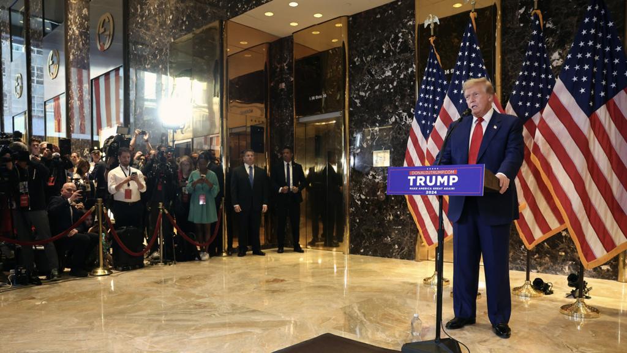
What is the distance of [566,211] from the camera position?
3.88 metres

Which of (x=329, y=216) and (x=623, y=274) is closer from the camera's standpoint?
(x=623, y=274)

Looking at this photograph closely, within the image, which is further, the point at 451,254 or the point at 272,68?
the point at 272,68

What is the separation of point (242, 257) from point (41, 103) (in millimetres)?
8311

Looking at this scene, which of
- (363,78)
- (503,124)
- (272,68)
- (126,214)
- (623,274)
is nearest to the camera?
(503,124)

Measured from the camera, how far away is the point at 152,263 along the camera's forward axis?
255 inches

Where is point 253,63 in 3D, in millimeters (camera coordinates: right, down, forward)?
(-1149, -2152, 8188)

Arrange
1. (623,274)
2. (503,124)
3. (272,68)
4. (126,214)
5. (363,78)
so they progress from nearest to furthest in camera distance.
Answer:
(503,124)
(623,274)
(126,214)
(363,78)
(272,68)

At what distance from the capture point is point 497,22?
5859mm

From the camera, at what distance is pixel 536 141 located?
4.10 metres

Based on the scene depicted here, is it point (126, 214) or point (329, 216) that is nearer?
point (126, 214)

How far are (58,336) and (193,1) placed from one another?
6.44 metres

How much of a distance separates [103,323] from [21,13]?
43.4 ft

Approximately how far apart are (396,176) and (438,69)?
3.14 metres

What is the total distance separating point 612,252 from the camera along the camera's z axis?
146 inches

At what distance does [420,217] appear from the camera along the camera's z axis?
524cm

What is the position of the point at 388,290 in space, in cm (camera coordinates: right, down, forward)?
(82, 125, 469)

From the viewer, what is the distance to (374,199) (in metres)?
7.05

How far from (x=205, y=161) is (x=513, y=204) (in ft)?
17.0

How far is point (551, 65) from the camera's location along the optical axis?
558 centimetres

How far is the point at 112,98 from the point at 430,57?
6.49 m

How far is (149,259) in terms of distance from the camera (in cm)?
656

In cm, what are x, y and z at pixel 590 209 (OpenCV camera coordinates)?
(244, 29, 379)
